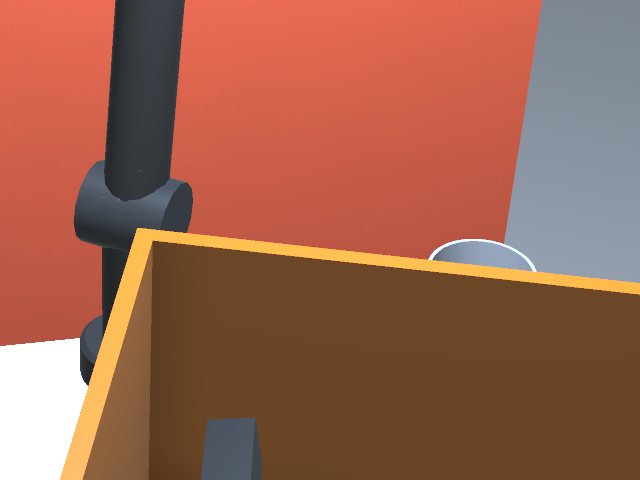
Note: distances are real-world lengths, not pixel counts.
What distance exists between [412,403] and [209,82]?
48.7cm

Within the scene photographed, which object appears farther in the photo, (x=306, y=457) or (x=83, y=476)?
(x=306, y=457)

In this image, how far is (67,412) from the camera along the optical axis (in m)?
1.359

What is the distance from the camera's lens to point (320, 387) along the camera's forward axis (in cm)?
123.0

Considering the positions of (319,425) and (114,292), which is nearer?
(319,425)

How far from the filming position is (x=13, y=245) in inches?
65.53

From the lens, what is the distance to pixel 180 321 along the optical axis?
1.208 meters

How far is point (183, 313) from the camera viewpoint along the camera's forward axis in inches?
47.39

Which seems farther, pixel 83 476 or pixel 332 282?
pixel 332 282

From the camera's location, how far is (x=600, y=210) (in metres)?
3.018

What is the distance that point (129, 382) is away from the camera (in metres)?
1.135

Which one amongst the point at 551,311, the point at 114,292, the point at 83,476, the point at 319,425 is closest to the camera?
the point at 83,476

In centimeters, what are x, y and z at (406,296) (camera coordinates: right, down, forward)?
(5.7, 3.7, 117.8)

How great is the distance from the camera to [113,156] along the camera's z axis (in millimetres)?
1275

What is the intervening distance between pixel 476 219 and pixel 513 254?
14.34 inches

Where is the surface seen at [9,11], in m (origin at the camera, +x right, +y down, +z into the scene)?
(-0.263, -0.193, 1.524)

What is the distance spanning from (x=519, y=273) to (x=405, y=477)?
0.190 metres

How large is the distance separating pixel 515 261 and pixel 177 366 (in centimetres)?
32.3

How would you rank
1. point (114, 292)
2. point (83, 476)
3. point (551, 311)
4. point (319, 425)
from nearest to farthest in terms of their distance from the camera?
1. point (83, 476)
2. point (551, 311)
3. point (319, 425)
4. point (114, 292)

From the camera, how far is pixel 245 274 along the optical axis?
3.872 feet

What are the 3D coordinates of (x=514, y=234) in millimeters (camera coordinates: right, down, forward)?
(318, -9, 2943)

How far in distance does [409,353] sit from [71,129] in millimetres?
520

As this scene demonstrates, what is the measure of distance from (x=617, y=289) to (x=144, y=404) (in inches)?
12.87
